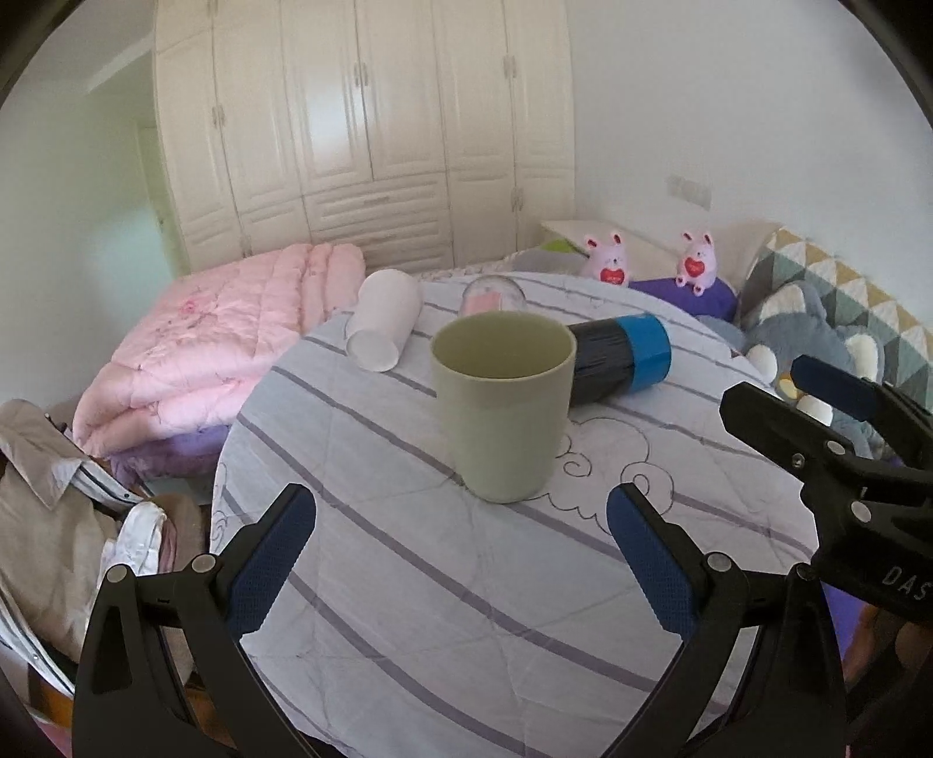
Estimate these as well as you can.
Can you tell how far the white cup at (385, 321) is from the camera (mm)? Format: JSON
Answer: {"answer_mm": 324}
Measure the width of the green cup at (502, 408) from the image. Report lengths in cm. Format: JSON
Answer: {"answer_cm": 7.0}
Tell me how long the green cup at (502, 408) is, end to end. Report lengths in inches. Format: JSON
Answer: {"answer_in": 4.6}
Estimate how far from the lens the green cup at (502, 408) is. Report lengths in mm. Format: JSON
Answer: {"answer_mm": 169}
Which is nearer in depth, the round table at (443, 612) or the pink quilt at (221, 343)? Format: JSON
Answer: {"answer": "round table"}
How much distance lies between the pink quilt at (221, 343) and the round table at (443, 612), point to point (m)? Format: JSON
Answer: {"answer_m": 0.846}
